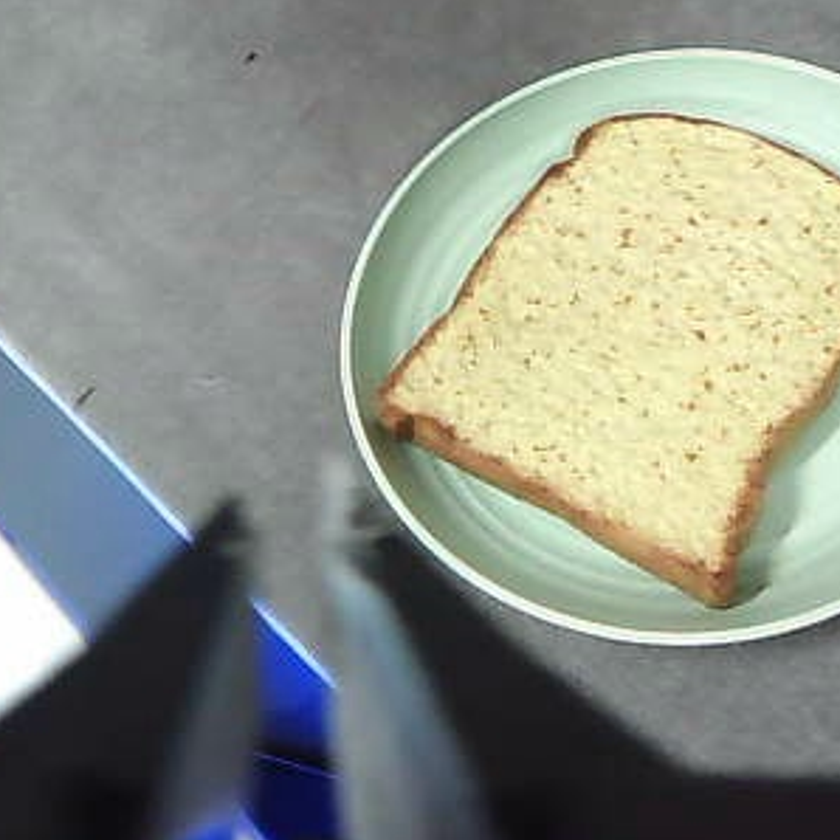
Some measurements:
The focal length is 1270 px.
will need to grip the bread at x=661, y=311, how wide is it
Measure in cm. Edge to edge, the bread at x=661, y=311 spans 10.9 cm.
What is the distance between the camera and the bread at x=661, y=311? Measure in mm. From where the picture was taken, the bread at x=661, y=311 is about 384 mm away.
